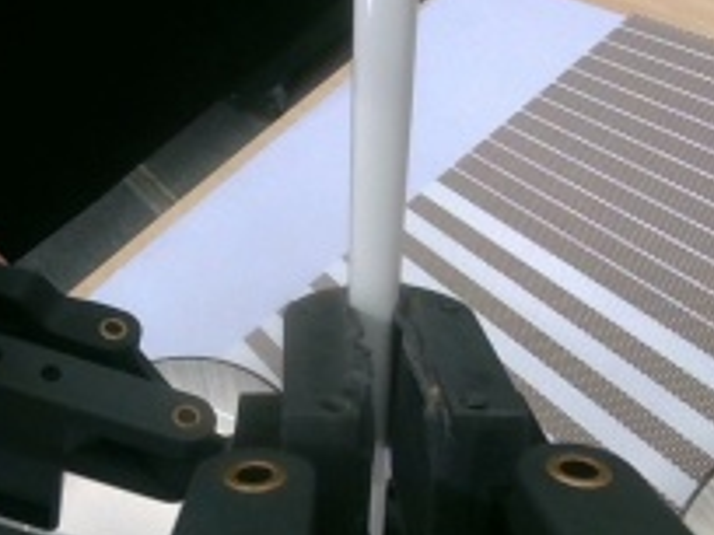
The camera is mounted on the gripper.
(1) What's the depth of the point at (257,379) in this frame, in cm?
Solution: 32.9 cm.
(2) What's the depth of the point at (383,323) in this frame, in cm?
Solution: 8.4 cm.
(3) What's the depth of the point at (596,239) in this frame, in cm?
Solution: 36.3 cm.
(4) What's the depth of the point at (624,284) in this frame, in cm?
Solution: 34.4 cm.
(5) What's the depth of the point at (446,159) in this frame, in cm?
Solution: 42.8 cm.
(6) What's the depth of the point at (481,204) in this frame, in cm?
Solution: 39.8 cm.
